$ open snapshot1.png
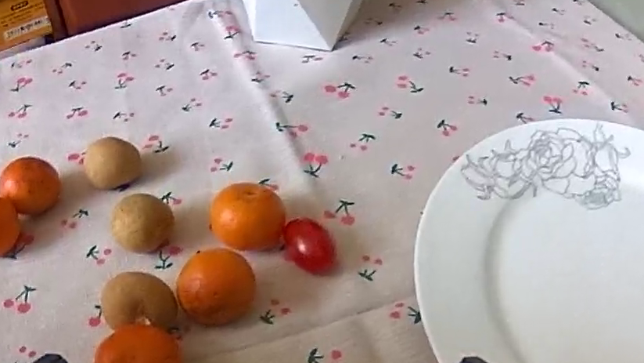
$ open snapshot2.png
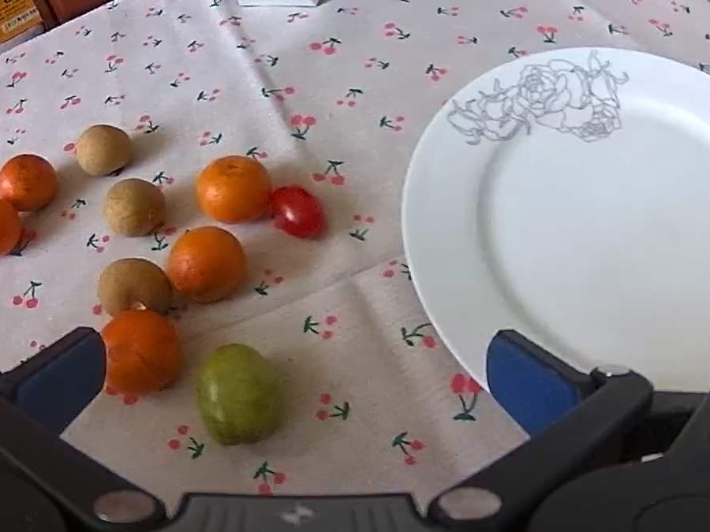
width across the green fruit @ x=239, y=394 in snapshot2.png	3.0 centimeters
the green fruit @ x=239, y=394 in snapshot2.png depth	18.7 centimeters
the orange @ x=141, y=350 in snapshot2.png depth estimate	20.1 centimeters
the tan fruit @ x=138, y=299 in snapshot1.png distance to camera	22.3 centimeters
